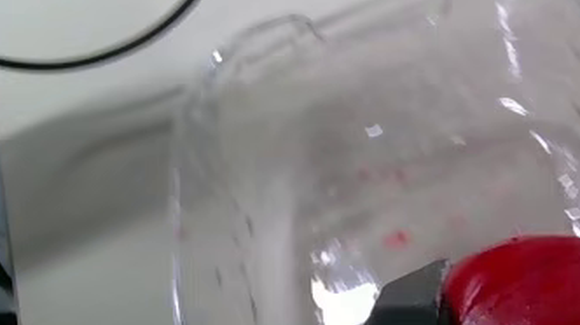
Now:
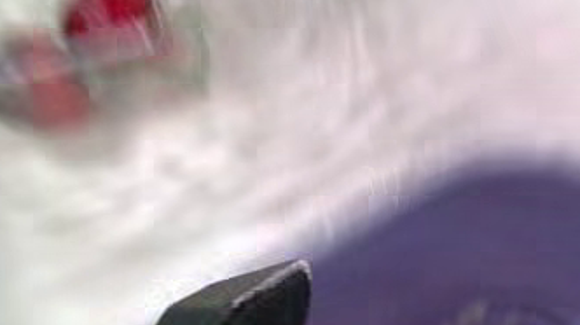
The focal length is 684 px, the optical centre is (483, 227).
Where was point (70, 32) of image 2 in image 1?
hidden
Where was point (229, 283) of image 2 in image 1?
on the gripper
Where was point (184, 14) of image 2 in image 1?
hidden
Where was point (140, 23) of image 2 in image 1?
hidden
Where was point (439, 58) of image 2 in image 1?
out of view
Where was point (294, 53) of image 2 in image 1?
out of view
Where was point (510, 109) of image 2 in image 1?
out of view
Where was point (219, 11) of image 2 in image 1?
hidden
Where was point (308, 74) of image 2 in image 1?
out of view
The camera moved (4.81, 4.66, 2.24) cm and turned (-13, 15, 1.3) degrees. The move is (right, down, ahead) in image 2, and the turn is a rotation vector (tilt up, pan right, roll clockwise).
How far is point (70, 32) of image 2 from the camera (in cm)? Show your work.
Match in image 1: hidden, so can't triangulate
Depth ≈ 21.4 cm
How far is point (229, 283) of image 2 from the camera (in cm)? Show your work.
Match in image 1: it moves with the camera, so can't triangulate
Depth ≈ 8.4 cm
